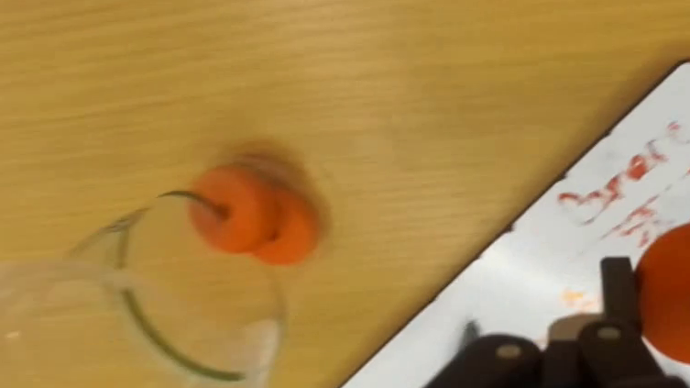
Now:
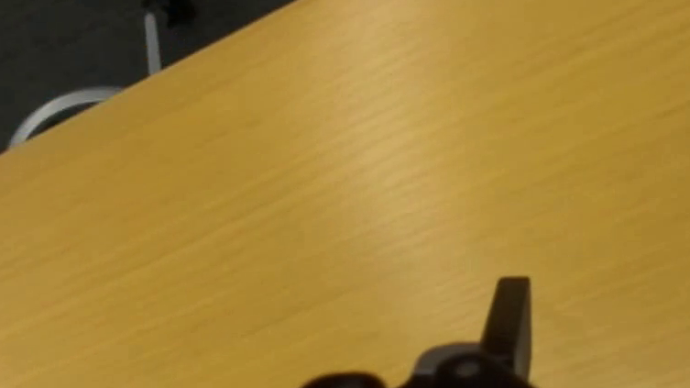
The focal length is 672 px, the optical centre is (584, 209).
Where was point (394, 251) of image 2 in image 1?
out of view
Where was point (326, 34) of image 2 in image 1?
out of view
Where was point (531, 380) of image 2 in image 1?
[366, 77]
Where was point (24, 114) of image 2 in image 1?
out of view
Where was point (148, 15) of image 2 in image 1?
out of view
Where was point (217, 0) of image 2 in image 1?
out of view
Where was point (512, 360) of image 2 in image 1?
on the gripper
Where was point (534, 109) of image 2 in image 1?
out of view
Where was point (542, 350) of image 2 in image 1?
[384, 41]
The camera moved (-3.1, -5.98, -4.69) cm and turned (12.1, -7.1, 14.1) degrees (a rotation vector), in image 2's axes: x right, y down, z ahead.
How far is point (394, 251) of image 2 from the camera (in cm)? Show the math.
Match in image 1: out of view, so can't triangulate
Depth by eye ≈ 31.0 cm
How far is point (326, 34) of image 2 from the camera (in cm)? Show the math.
Match in image 1: out of view, so can't triangulate
Depth by eye ≈ 27.9 cm
